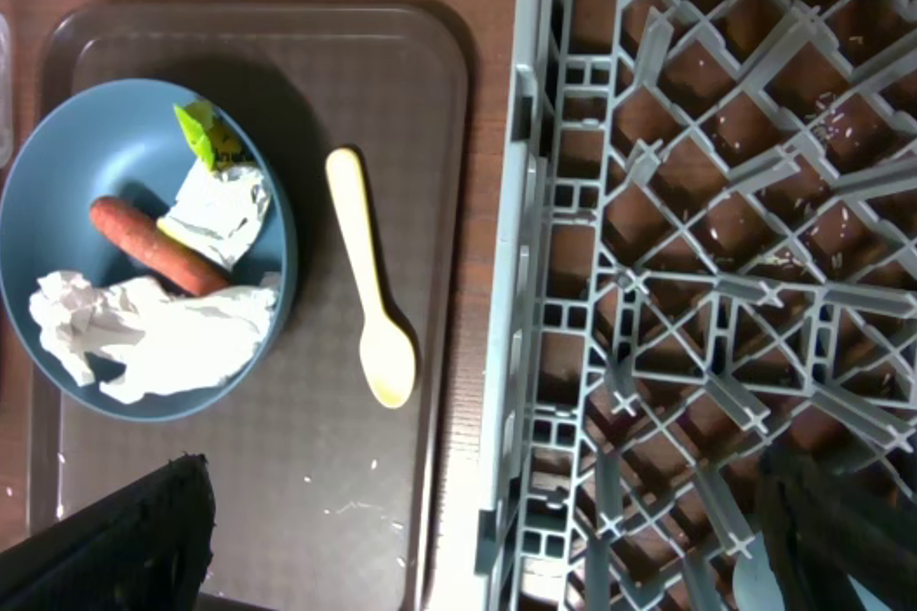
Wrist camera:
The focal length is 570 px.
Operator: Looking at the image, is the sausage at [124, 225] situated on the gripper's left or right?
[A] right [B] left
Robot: [B] left
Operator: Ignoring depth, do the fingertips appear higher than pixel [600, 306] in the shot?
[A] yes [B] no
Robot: [B] no
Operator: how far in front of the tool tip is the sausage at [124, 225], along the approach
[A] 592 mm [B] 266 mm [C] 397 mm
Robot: [B] 266 mm
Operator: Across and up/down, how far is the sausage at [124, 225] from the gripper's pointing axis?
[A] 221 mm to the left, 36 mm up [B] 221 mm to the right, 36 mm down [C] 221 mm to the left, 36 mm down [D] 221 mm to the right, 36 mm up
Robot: [C] 221 mm to the left, 36 mm down
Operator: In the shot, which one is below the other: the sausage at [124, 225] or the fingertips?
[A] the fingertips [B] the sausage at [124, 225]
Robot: [A] the fingertips
